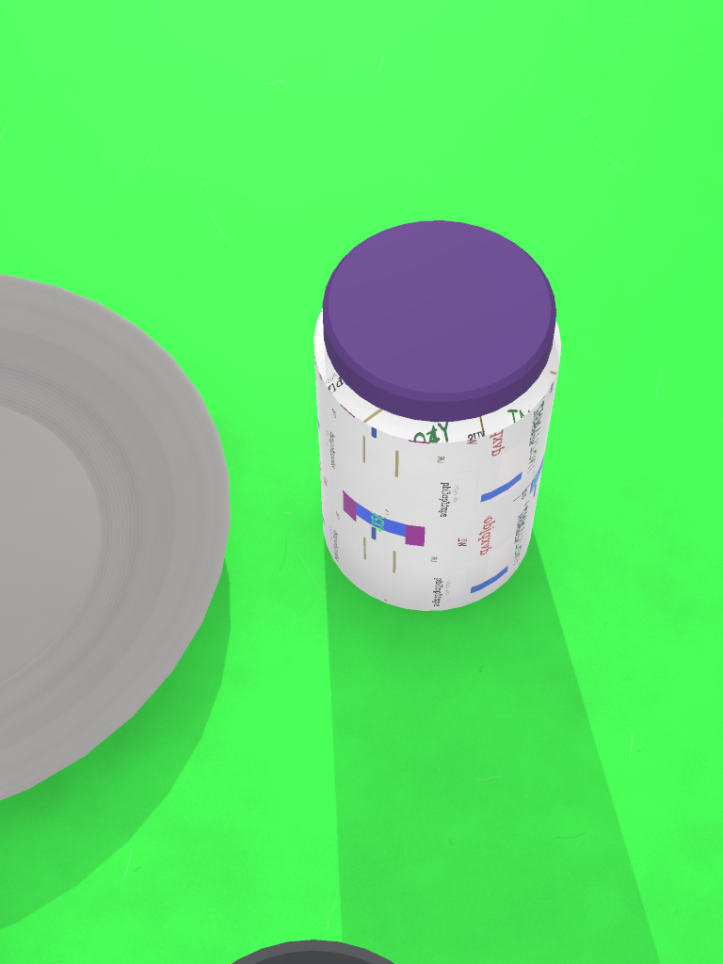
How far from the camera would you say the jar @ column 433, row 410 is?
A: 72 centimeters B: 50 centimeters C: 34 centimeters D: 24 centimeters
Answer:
B: 50 centimeters
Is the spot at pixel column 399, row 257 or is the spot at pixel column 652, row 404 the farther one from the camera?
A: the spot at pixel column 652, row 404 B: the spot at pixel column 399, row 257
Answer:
A: the spot at pixel column 652, row 404
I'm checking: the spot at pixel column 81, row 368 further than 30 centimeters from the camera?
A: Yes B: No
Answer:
A: Yes
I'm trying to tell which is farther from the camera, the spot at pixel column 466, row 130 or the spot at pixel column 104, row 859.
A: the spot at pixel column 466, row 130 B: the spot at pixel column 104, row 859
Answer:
A: the spot at pixel column 466, row 130
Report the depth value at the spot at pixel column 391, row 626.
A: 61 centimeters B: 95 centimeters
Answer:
A: 61 centimeters
